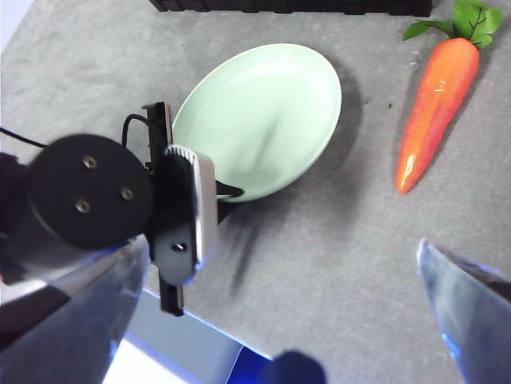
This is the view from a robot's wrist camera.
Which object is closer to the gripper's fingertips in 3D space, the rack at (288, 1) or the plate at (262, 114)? The plate.
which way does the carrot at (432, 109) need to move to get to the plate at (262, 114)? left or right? Left.
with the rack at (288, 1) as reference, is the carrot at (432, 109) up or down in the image Down.
